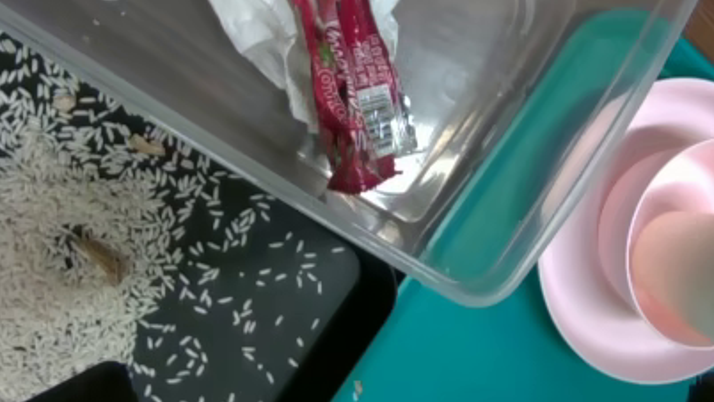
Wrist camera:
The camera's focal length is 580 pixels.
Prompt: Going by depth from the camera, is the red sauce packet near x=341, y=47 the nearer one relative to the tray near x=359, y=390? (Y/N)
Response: Y

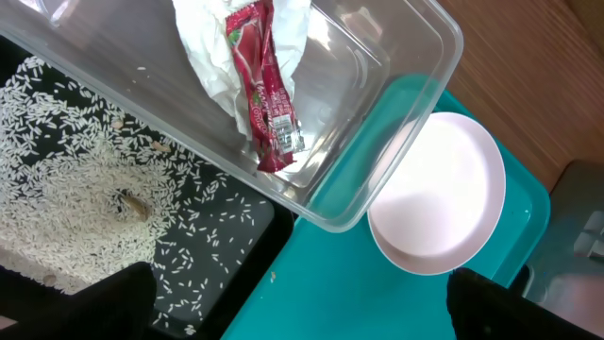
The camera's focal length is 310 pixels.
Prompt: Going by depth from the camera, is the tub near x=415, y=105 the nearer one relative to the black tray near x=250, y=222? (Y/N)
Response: Y

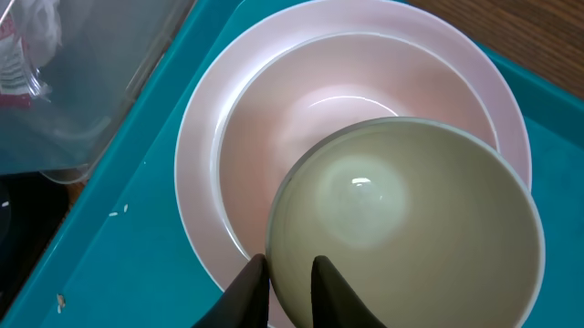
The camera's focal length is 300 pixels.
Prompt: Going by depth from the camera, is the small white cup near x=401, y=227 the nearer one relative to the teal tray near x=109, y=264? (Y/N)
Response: Y

